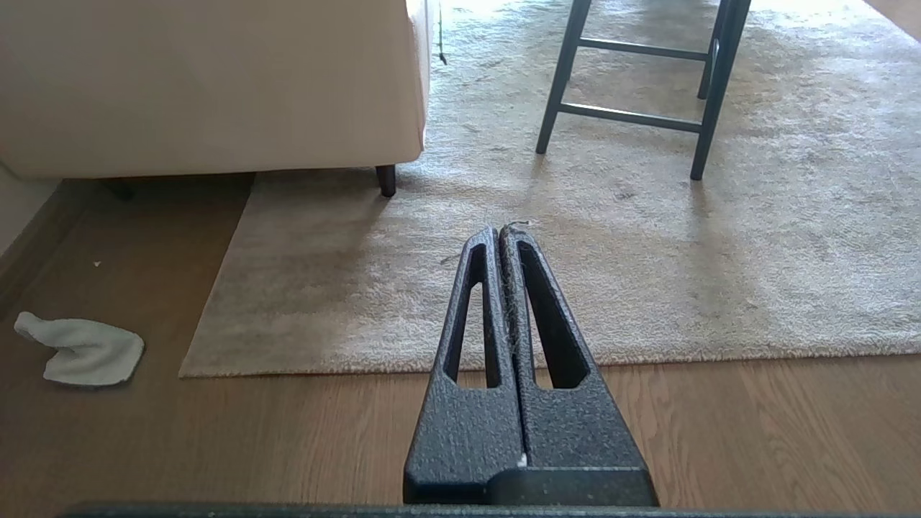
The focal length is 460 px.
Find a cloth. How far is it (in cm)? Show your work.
Pixel: (82, 350)
Endpoints: (73, 385), (81, 319)
Size in the image = √((81 − 73)² + (385 − 319)²) = 66 px
True size ≈ 11.7 cm
Depth = focal length × true size ÷ size in the image = 460 × 11.7 ÷ 66 = 81.5 cm
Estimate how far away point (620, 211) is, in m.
1.034
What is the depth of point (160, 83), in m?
0.794
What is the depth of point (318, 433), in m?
0.755
